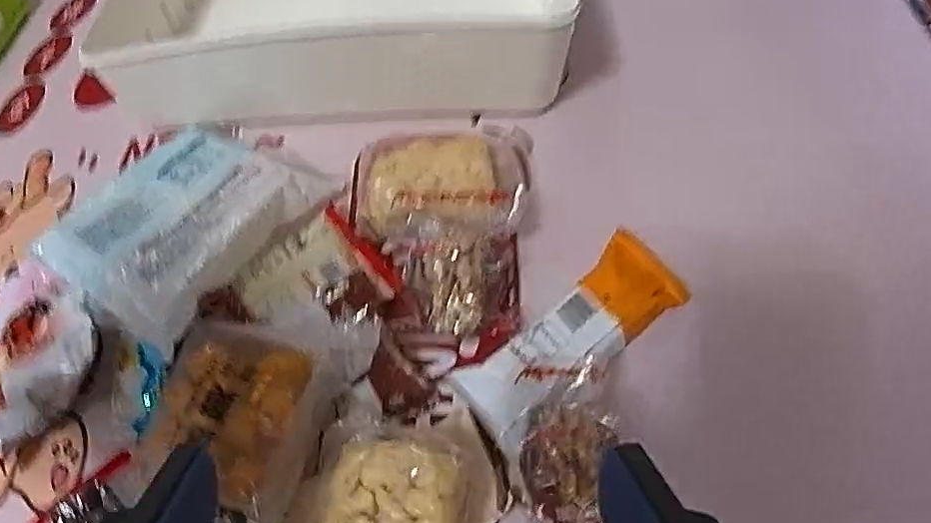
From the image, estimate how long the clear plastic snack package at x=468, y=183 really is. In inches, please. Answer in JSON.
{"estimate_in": 4.1}
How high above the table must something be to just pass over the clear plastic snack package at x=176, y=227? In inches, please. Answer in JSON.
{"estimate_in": 2.2}
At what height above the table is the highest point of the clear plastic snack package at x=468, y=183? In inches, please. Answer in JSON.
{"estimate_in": 1.6}
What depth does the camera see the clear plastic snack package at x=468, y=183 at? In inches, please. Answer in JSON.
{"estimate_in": 12.6}
